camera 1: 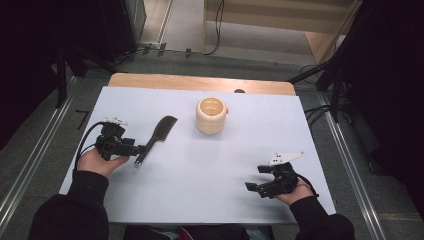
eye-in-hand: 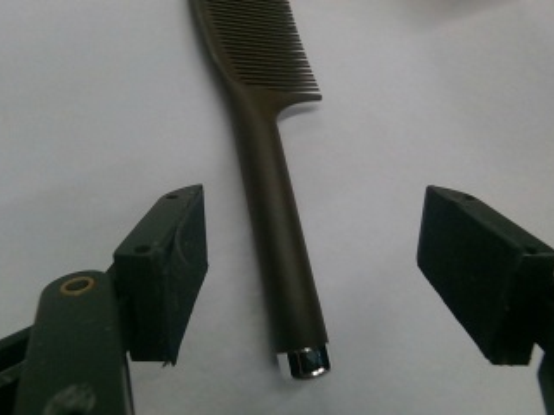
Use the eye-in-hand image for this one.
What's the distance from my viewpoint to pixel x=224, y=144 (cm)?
roughly 16.2 cm

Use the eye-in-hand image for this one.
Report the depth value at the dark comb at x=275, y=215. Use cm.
roughly 14.6 cm

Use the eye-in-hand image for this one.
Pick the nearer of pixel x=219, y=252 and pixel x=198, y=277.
pixel x=198, y=277

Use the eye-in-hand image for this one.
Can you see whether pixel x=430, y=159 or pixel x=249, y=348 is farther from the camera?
pixel x=430, y=159

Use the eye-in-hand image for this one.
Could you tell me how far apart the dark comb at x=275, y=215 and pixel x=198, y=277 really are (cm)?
roughly 5.8 cm

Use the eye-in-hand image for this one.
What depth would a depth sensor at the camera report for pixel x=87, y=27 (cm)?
roughly 16.0 cm

